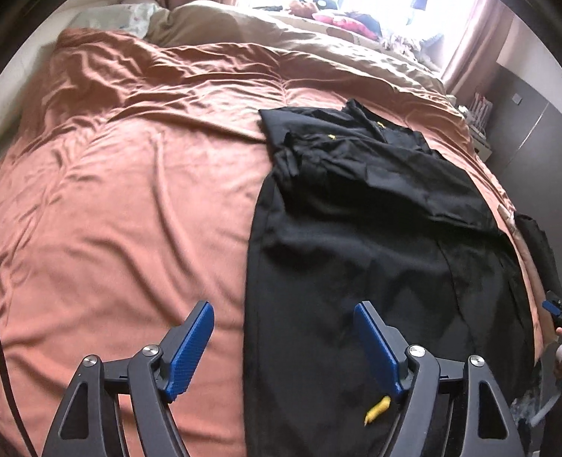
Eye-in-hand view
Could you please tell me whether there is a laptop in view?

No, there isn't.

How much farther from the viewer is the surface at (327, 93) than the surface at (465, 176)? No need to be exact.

Close to 13 centimetres.

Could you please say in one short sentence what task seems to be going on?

A dark piece of clothing seems to be being folded or laid out on a bed.

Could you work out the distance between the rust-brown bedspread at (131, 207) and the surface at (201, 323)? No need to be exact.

Close to 21 centimetres.

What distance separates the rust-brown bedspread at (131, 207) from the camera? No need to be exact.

Maybe 23 centimetres.

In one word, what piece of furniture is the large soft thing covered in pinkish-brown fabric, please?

Bed

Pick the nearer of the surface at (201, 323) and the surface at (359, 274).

The surface at (201, 323) is closer.

